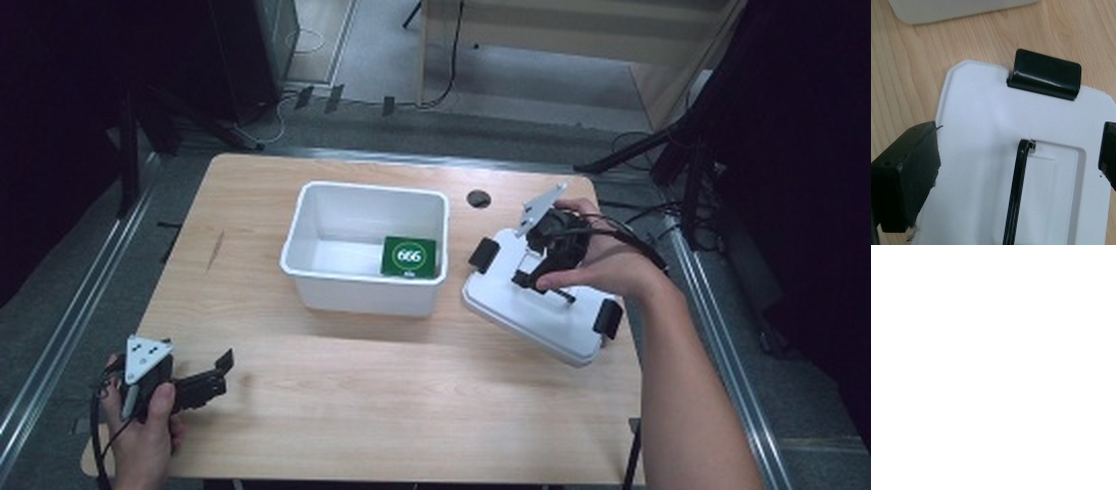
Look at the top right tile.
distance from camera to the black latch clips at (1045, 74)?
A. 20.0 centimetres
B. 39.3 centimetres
A.

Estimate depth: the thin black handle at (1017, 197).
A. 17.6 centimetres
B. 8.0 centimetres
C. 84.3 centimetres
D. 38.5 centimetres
A.

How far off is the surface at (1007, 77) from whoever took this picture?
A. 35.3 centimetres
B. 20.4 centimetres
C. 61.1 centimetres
B.

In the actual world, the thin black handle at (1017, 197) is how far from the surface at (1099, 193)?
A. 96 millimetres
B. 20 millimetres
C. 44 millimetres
A.

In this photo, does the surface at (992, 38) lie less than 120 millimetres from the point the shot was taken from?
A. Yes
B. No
B.

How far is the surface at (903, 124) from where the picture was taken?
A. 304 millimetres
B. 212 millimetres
B.

